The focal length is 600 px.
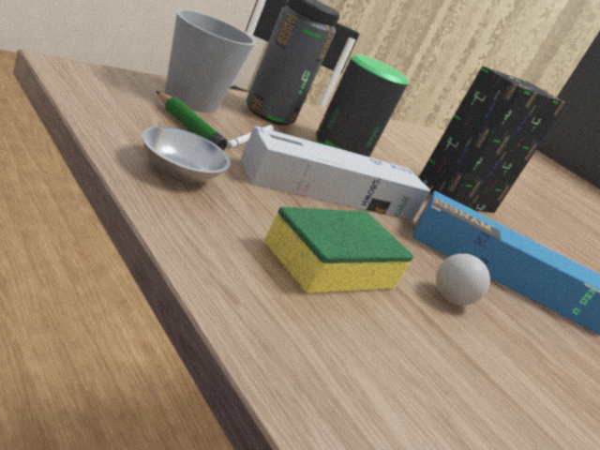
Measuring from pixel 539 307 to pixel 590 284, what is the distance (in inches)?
1.93

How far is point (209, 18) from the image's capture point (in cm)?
67.4

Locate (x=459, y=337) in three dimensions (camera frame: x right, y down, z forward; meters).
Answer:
(0.122, 0.086, 0.468)

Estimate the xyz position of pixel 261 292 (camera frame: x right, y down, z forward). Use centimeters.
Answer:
(-2.6, 4.6, 40.4)

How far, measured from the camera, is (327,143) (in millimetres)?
721

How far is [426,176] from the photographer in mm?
751

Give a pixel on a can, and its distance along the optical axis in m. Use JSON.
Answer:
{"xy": [361, 106], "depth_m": 0.693}

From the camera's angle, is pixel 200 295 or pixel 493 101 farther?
pixel 493 101

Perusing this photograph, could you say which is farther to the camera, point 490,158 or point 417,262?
point 490,158

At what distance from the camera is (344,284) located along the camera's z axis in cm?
44.4

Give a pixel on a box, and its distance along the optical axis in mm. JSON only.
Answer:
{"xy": [490, 140], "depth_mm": 686}

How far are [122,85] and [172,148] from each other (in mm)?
152

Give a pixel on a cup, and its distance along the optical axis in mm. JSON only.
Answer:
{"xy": [204, 60], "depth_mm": 617}

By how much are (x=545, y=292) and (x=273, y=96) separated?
1.191ft

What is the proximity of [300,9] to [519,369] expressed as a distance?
1.435 feet

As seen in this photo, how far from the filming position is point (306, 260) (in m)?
0.43

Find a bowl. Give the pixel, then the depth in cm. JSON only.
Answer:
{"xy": [184, 154], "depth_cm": 52.7}

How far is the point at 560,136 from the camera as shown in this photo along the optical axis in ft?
4.18

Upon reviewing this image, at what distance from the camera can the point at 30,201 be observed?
1981mm

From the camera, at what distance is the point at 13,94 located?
102.90 inches

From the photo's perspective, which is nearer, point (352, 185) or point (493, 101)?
point (352, 185)
